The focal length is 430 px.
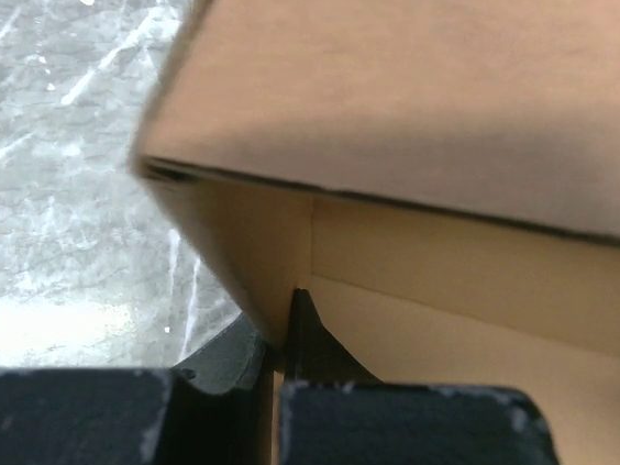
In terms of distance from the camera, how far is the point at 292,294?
0.14m

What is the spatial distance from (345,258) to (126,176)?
11.9cm

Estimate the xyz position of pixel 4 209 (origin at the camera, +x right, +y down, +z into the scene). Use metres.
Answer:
(-0.140, -0.011, 0.194)

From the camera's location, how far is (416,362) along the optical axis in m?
0.21

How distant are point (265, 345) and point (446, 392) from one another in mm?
65

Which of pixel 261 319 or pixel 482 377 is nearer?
pixel 261 319

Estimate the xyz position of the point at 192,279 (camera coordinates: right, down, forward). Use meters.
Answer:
(-0.059, 0.024, 0.216)

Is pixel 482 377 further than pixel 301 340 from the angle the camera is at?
Yes

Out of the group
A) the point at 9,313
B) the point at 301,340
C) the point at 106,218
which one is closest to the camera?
the point at 301,340

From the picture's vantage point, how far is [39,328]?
0.19m

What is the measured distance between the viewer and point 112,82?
230 millimetres

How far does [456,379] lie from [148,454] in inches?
8.05

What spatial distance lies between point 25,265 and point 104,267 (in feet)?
0.11

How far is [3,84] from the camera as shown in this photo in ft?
0.69

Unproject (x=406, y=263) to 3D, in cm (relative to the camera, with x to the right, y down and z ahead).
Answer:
(4.4, 1.4, 20.0)

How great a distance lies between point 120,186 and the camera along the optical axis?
21.6 cm

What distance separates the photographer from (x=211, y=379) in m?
0.07

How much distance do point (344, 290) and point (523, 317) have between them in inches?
3.68

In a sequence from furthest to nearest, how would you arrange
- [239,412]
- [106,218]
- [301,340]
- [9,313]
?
1. [106,218]
2. [9,313]
3. [301,340]
4. [239,412]

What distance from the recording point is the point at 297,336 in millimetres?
98

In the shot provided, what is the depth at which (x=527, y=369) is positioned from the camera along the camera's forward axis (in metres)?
0.22

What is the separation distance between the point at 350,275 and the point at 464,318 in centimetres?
6.5

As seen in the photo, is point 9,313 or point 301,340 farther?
point 9,313
